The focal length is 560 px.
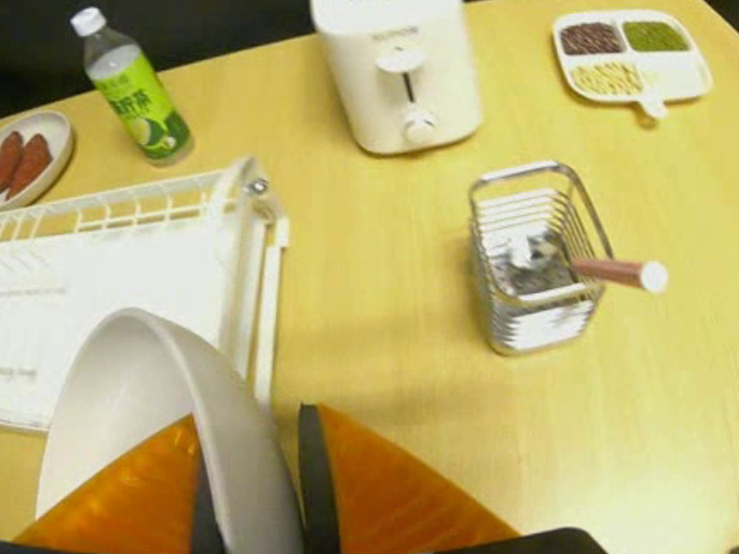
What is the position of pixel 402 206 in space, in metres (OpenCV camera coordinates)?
(0.028, -0.068, 0.476)

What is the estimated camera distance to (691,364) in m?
0.340

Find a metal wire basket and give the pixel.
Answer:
(532, 259)

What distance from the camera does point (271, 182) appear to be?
0.525 meters

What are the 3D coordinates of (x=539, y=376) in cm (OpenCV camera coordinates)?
(11.6, 8.0, 36.6)

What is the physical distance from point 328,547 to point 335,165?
1.520 ft

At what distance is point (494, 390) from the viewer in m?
0.368

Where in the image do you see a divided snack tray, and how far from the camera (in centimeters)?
(631, 57), 48.7 centimeters

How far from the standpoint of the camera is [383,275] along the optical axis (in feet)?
1.452

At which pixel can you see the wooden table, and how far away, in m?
(703, 405), 0.321 m

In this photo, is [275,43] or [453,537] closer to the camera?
[453,537]

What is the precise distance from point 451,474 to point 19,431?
0.354 meters

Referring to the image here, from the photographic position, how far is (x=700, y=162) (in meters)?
0.427

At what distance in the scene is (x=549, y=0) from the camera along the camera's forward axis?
603 mm

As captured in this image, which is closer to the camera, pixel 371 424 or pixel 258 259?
pixel 371 424

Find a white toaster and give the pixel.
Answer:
[395,45]

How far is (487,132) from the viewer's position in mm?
500

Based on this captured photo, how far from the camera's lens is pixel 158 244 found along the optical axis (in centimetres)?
48.7

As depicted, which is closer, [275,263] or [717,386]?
[717,386]

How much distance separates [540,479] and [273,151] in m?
0.424

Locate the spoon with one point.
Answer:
[618,273]

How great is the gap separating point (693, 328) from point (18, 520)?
1.761 feet

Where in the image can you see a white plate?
[146, 388]
